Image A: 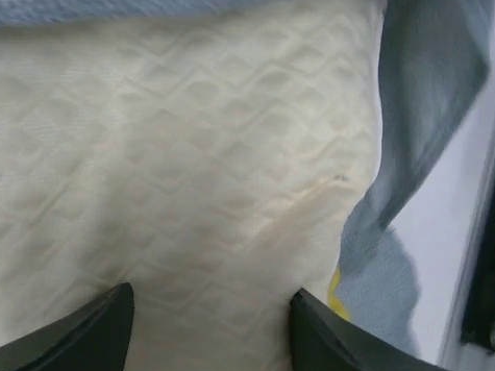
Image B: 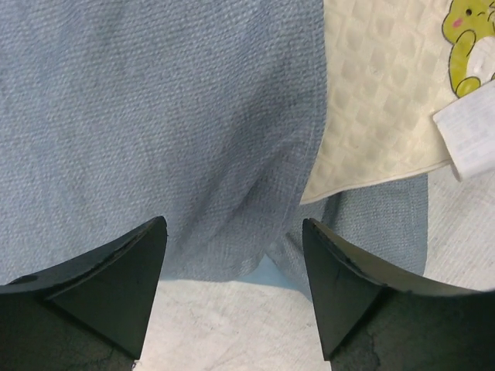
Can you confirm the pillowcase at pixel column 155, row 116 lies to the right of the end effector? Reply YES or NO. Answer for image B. NO
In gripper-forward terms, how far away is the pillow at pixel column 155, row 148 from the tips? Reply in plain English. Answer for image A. The gripper's remaining advance to be level with the pillow at pixel column 155, row 148 is 3.0 centimetres.
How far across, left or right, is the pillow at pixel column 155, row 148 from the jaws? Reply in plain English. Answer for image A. Compared with the fingertips, the pillow at pixel column 155, row 148 sits off to the side by 1.9 centimetres to the left.
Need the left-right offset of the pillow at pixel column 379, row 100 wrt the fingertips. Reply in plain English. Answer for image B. I need to move sideways to line up with the pillow at pixel column 379, row 100, and the move is 7.7 centimetres to the right.
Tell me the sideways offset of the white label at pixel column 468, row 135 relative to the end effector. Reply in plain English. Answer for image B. The side-to-side move that centers the gripper on the white label at pixel column 468, row 135 is 12.5 centimetres to the right.
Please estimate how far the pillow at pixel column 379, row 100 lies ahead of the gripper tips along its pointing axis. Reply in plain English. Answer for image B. The axial distance from the jaws to the pillow at pixel column 379, row 100 is 6.1 centimetres.
